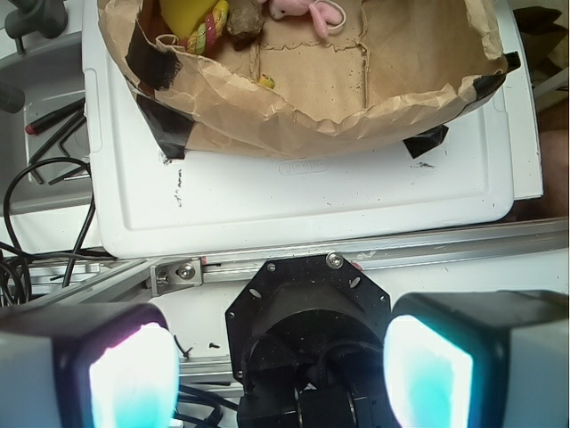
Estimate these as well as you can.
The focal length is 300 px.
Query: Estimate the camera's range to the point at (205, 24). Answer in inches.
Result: 10 in
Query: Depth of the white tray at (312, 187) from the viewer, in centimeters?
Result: 29 cm
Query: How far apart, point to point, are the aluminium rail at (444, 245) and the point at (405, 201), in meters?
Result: 0.06 m
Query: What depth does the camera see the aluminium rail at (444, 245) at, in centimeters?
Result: 29 cm
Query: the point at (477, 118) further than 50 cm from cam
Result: no
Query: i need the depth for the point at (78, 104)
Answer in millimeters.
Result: 369 mm
